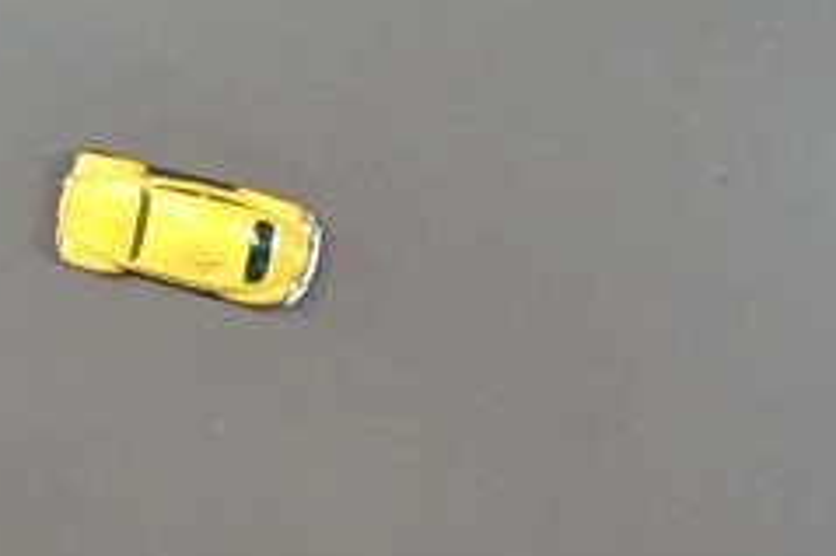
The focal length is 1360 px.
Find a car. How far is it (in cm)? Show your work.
Pixel: (222, 239)
Edge pixels: (61, 203), (316, 265)
Span in pixels = √((316 − 61)² + (265 − 203)²) = 262 px
True span ≈ 10.8 cm
Depth = focal length × true span ÷ span in pixels = 1360 × 10.8 ÷ 262 = 56.1 cm
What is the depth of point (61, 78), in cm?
56.8
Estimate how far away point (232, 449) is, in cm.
59.8
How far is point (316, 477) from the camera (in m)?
0.600
